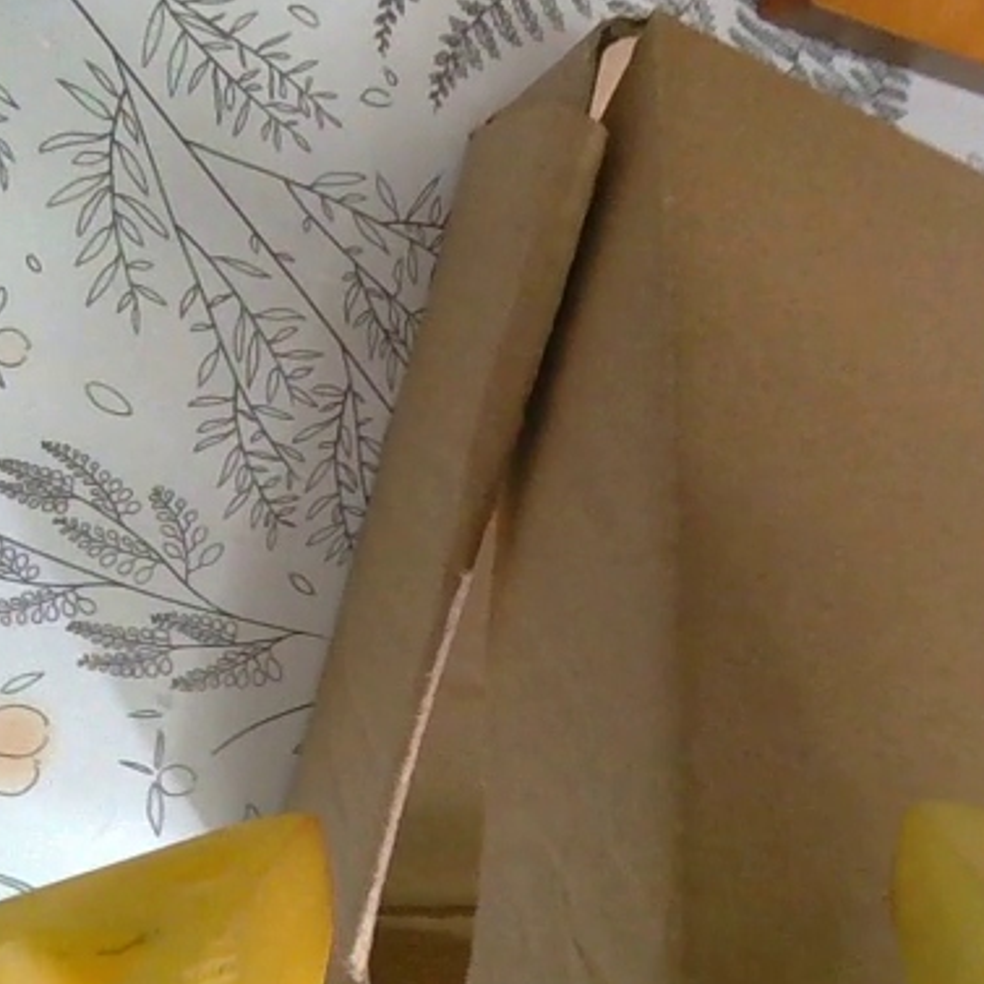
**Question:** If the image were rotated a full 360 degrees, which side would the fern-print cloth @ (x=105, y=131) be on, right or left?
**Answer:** left

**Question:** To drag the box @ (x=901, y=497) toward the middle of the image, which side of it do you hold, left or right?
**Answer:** left

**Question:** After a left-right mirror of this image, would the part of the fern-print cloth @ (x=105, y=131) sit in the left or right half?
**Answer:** right

